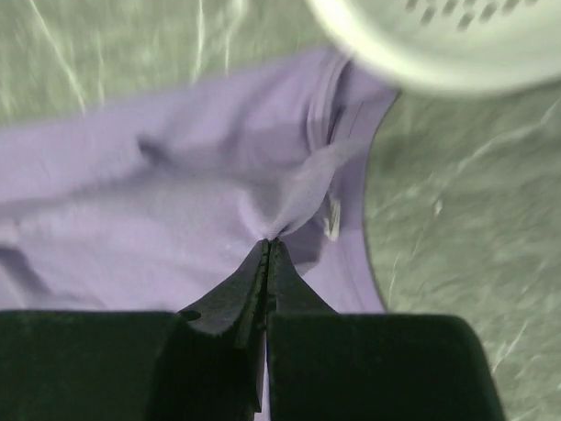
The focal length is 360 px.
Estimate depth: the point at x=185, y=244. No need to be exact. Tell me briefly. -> Depth: 0.28 metres.
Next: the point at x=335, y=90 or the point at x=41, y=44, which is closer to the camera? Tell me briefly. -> The point at x=335, y=90, by the look of it.
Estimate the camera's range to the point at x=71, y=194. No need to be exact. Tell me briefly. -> 0.30 metres, roughly.
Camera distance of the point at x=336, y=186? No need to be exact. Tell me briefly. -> 0.24 metres or so.
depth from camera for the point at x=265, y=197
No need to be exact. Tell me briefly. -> I'd say 0.25 metres.
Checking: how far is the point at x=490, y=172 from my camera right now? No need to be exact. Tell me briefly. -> I'd say 0.22 metres.
